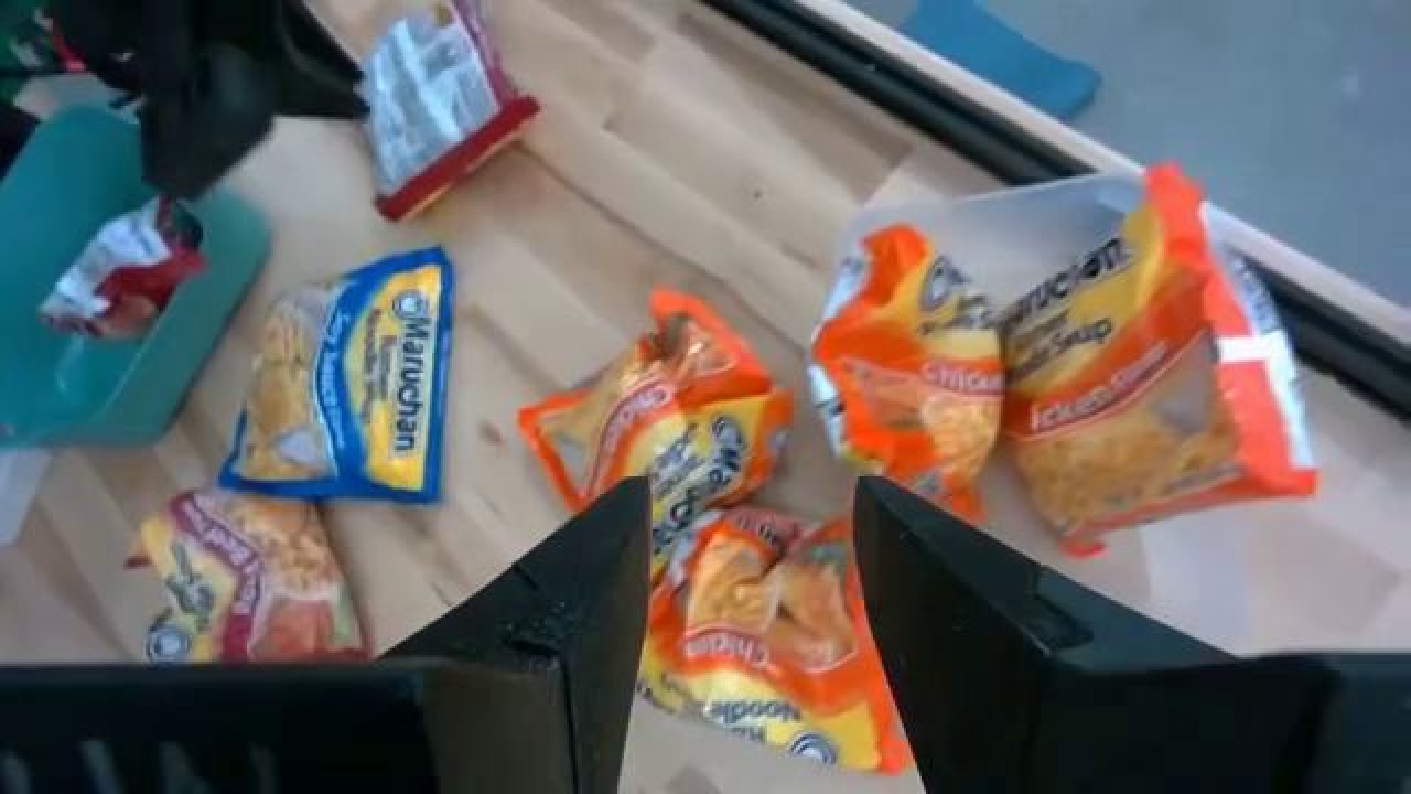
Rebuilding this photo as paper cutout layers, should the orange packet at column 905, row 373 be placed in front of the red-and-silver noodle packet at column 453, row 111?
yes

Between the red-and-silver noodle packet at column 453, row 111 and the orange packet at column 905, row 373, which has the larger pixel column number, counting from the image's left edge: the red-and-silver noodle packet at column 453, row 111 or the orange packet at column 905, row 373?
the orange packet

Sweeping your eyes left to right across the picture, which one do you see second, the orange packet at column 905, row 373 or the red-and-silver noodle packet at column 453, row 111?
the orange packet

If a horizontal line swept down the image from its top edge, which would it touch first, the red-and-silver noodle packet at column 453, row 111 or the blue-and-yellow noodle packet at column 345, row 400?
the red-and-silver noodle packet

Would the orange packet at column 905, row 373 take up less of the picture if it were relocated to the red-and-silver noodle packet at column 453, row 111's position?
yes

